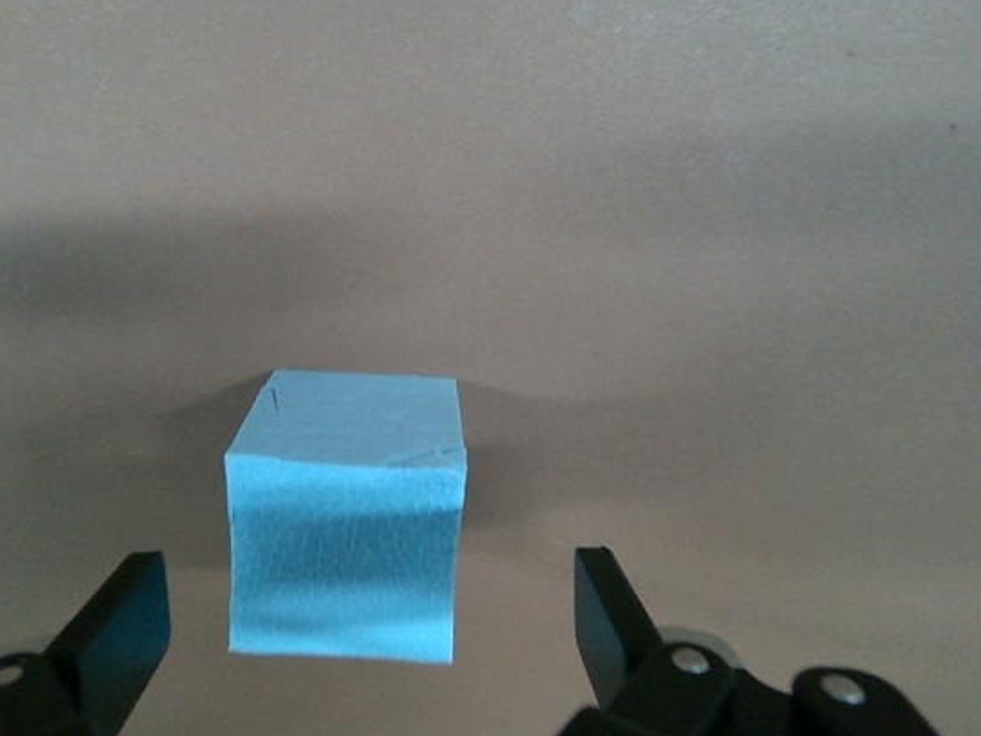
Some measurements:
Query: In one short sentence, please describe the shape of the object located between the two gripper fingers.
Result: The object is roughly the shape of a cube.
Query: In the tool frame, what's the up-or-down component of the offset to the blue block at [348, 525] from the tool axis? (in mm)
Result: Move 9 mm up.
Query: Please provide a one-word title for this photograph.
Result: Approach
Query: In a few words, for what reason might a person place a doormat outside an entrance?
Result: To wipe dirt off shoes
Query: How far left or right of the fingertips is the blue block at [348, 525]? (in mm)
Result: Looks like 6 mm left.
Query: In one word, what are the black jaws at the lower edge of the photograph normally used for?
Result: Gripping
